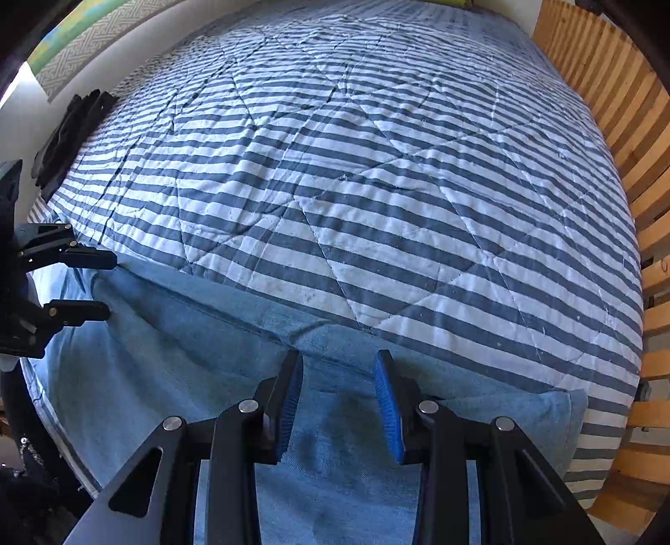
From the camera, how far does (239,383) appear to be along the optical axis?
0.137m

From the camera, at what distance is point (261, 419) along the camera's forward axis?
0.243 ft

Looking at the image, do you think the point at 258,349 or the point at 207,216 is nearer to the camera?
the point at 258,349

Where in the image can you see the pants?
(100, 284)

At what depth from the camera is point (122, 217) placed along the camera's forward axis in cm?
20.9

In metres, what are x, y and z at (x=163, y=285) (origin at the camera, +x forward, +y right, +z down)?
(0.163, -0.128, -0.004)

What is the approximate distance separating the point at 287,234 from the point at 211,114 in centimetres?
21.9

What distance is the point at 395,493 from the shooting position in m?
0.108

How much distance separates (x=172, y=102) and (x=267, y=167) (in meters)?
0.299

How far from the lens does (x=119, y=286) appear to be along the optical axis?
0.170 m

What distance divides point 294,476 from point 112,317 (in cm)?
18.8

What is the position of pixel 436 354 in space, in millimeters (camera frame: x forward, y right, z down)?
(146, 61, 39)

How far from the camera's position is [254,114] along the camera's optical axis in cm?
22.0

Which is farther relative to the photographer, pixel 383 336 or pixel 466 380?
pixel 383 336

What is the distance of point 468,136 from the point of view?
0.621 ft

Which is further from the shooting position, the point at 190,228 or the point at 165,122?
the point at 165,122

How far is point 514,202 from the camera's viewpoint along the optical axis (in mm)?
167

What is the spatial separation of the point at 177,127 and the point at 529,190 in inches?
15.80
